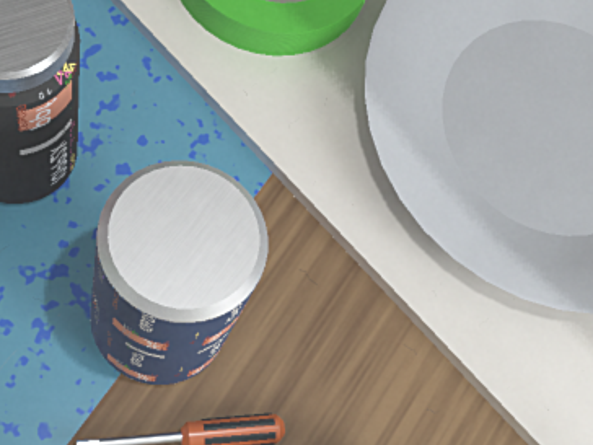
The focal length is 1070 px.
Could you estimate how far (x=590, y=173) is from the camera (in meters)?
0.582

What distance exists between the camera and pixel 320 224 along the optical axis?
556 mm

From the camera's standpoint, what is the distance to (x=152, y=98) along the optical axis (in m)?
0.561

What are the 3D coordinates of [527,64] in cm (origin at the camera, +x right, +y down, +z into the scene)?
(12.7, -8.7, 59.8)

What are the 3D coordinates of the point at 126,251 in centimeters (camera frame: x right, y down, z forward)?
(-6.4, 1.1, 40.2)

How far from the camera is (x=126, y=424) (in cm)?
50.0

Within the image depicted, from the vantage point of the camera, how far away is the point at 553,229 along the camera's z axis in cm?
56.5

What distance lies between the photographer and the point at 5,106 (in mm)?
424

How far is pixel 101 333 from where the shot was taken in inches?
18.67

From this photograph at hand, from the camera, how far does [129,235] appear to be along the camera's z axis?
0.405 metres

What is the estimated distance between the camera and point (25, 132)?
449mm
